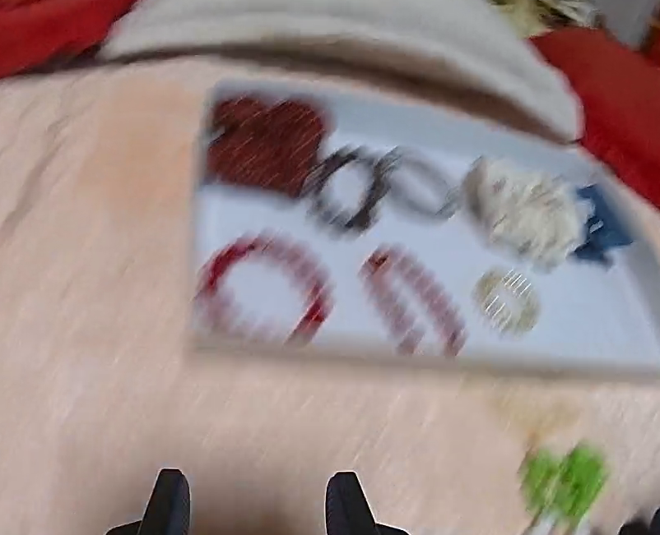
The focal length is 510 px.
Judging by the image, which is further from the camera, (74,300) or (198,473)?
(74,300)

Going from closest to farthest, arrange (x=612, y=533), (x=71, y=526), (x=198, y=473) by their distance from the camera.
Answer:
1. (x=71, y=526)
2. (x=198, y=473)
3. (x=612, y=533)

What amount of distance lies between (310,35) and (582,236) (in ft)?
0.836

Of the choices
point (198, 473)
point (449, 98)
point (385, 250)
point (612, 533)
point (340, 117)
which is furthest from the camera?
point (449, 98)

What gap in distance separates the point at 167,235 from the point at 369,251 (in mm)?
112

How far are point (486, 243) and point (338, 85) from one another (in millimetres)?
194

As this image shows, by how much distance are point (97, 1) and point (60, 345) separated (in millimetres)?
321

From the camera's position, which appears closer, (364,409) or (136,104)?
(364,409)

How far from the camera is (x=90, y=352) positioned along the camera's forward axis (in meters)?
0.205

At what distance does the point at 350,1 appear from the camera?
0.390 meters

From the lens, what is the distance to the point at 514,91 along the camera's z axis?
0.418 meters

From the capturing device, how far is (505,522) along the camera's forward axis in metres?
0.201

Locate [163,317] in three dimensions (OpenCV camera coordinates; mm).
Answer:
(-77, 22, 227)

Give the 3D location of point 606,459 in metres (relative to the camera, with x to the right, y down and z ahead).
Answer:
(0.160, 0.097, 0.240)

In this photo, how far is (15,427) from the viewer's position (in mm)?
172

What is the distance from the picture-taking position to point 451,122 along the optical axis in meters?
0.375

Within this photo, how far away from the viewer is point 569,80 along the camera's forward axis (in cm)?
52.4

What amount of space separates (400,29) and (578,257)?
0.230 metres

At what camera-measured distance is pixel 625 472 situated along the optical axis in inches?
9.34

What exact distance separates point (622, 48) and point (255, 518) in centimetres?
71.9

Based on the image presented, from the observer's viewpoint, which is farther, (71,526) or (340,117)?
(340,117)

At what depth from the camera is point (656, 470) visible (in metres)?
0.245

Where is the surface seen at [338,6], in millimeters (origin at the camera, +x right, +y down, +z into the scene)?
(15, -222, 389)
